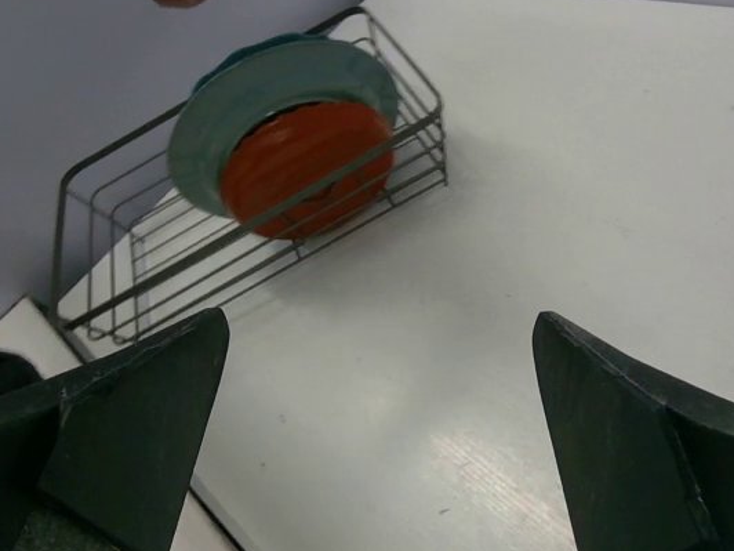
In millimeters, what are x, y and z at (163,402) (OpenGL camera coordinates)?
(-42, -26, -114)

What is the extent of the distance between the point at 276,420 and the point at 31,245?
447 millimetres

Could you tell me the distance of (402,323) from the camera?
48.5 centimetres

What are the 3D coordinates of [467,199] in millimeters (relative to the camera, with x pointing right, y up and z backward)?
(100, 76, -536)

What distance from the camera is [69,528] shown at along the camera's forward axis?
84 millimetres

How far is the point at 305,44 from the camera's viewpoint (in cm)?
41.0

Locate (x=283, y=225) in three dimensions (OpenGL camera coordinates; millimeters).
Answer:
(-78, 47, -515)

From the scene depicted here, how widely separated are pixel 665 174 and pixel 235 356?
1.431 feet

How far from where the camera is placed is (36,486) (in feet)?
0.25

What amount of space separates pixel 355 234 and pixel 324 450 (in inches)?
8.74

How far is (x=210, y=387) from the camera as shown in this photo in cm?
14.2

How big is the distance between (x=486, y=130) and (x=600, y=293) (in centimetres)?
23.6

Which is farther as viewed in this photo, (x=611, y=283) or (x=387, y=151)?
(x=387, y=151)

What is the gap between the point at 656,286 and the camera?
16.25 inches

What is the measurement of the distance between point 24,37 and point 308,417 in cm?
53.2

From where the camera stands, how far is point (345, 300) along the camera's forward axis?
0.53m

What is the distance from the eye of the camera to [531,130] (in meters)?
0.55

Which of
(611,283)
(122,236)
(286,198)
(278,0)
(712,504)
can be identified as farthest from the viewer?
(278,0)

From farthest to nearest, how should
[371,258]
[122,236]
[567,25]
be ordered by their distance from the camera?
1. [122,236]
2. [567,25]
3. [371,258]

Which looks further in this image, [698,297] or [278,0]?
[278,0]

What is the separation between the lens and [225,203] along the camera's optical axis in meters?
0.49

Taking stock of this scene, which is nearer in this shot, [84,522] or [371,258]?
[84,522]

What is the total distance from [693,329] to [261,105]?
369 millimetres
